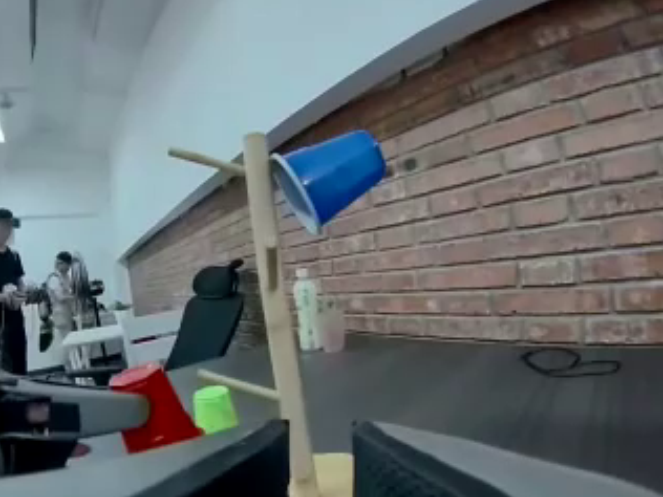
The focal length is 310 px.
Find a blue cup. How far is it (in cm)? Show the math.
Pixel: (322, 177)
Edges: (322, 143), (341, 209)
Size in the image = sqrt((341 - 322)^2 + (209 - 143)^2) = 69 px
Actual size ≈ 5.5 cm
Distance from the camera = focal length * actual size / size in the image = 310 * 5.5 / 69 = 24.7 cm
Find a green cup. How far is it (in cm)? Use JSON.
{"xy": [215, 412], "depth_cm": 37.9}
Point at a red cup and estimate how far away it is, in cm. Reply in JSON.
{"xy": [168, 424], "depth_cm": 21.1}
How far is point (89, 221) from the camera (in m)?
3.993
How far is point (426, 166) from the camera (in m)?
0.730
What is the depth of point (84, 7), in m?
1.727
